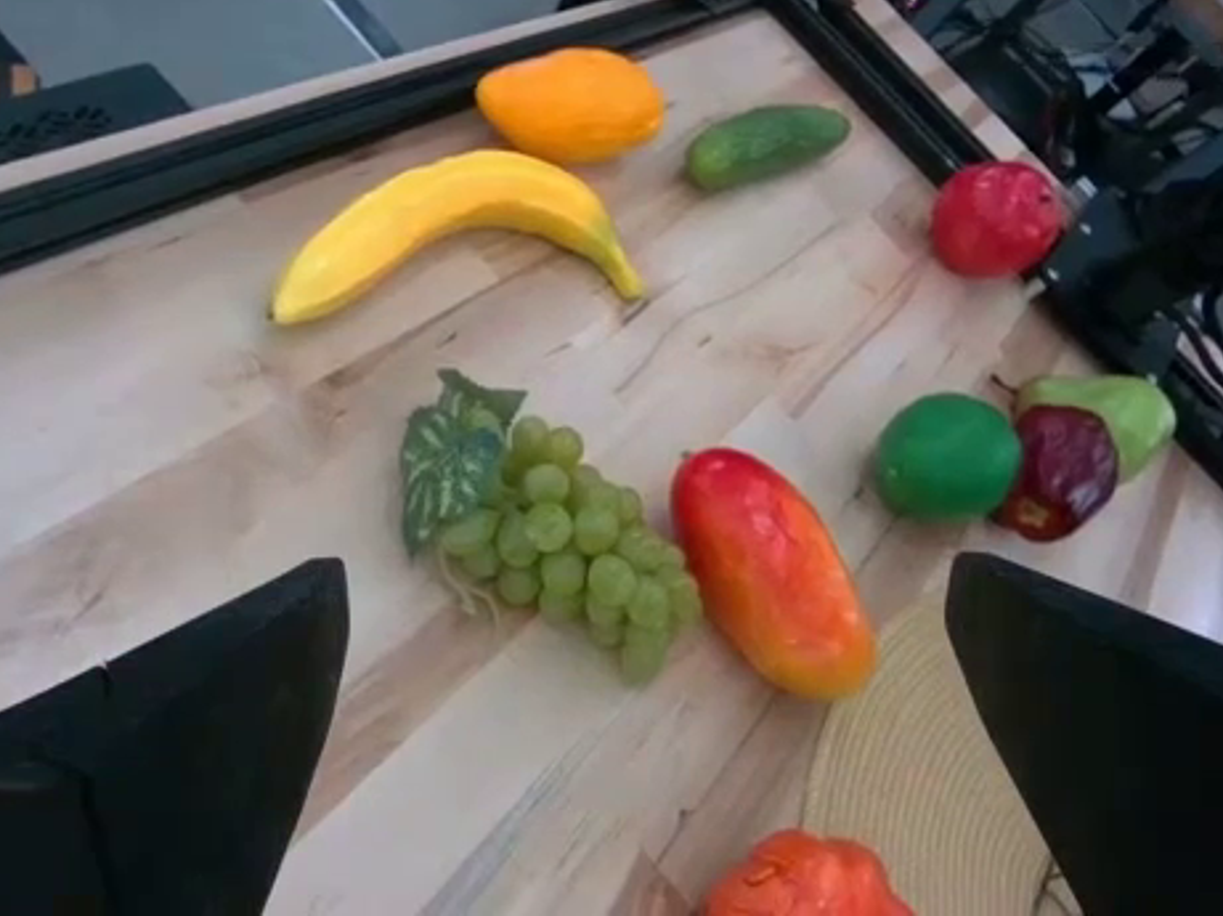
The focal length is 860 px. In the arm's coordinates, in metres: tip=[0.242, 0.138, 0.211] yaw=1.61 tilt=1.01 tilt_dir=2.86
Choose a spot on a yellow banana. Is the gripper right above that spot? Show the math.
Yellow banana: pixel (484, 189)
Going straight down, the gripper lands at: (297, 844)
Error right in the picture ≈ 0.030 m
Error up in the picture ≈ 0.282 m
Picture right, in the arm's axes = (cos(yaw), sin(yaw)) = (cos(1.61), sin(1.61)) = (-0.039, 0.999)
Picture up, in the arm's axes = (-sin(yaw), cos(yaw)) = (-0.999, -0.039)
Move = error right * picture right + error up * picture up = 0.030 * (-0.039, 0.999) + 0.282 * (-0.999, -0.039) = (-0.283, 0.019) m
Goal = tip + move = (0.242, 0.138) + (-0.283, 0.019) = (-0.041, 0.157) m
Distance to move = sqrt((-0.283)^2 + 0.019^2) = 0.284 m
Lined up (within 0.02 m)? 0.284 >= 0.02, so no
